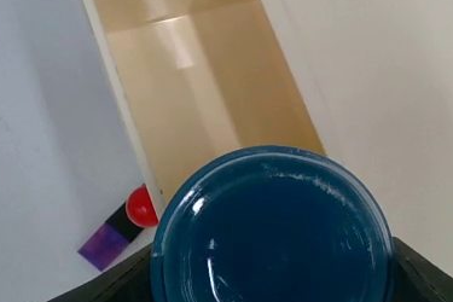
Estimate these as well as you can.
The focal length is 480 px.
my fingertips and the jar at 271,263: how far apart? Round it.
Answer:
around 2 cm
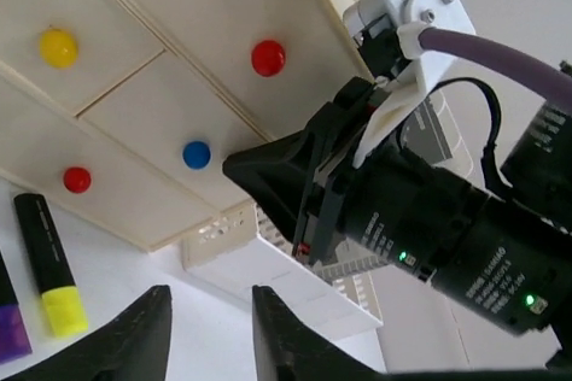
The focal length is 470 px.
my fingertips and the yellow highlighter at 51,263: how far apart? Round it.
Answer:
around 20 cm
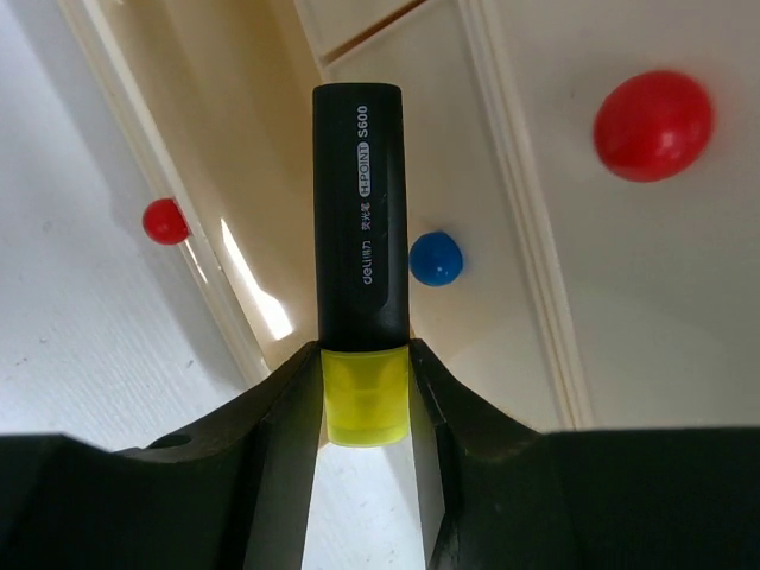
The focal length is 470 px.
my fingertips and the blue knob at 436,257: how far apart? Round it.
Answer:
around 4 cm
